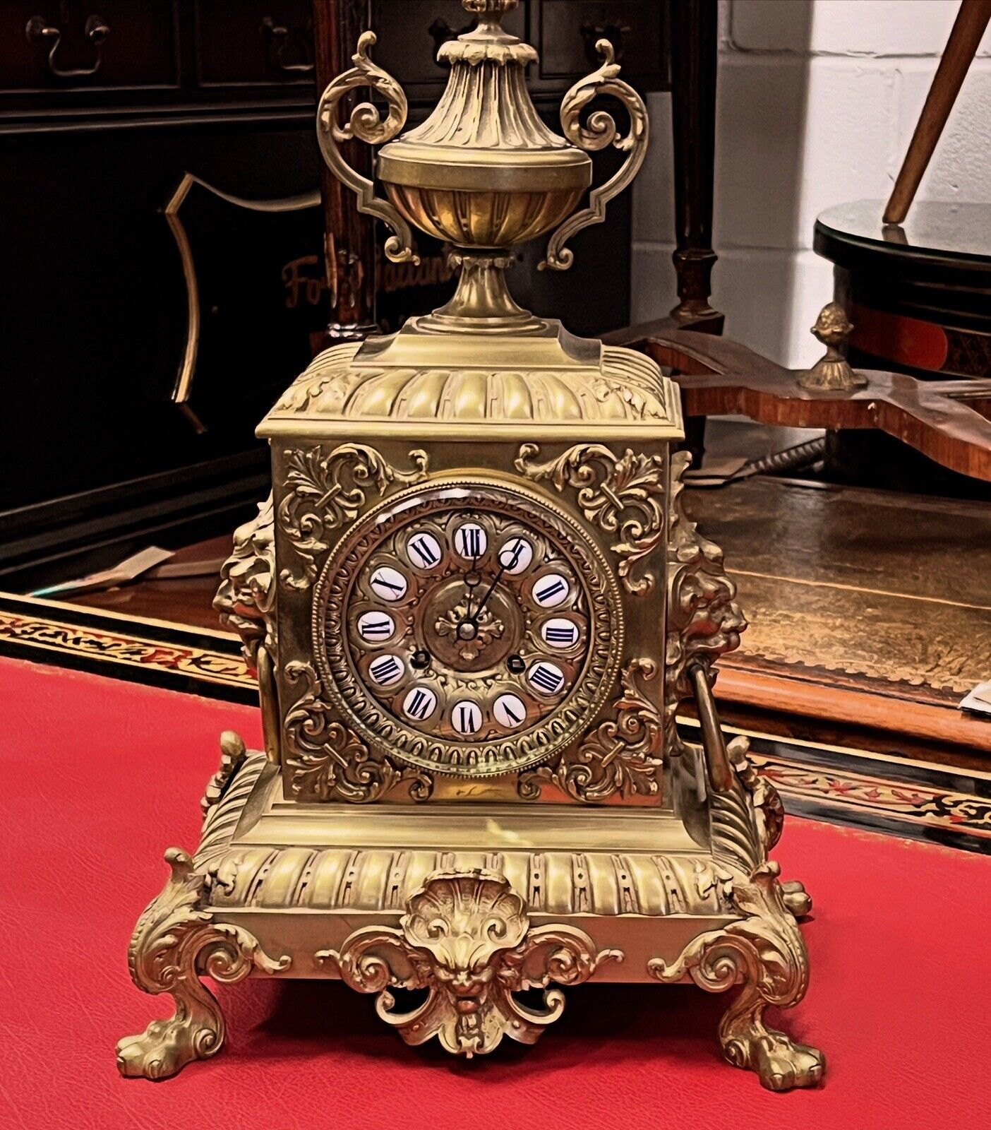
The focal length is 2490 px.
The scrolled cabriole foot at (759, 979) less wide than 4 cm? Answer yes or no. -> No.
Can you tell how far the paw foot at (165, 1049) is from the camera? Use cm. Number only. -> 102.3
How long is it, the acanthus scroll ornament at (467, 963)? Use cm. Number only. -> 12.3
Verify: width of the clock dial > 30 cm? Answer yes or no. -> No.
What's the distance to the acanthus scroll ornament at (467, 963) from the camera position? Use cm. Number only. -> 100.5
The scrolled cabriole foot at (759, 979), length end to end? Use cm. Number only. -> 8.6
